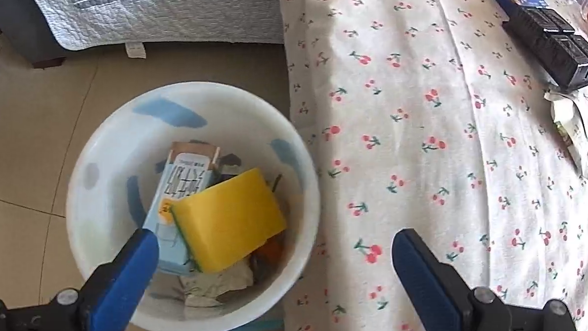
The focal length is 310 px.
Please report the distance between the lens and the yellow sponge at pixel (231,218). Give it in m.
0.225
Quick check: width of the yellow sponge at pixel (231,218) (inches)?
2.3
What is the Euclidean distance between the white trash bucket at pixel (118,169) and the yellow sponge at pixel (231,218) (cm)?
11.3
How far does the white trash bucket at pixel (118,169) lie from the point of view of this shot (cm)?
24.5
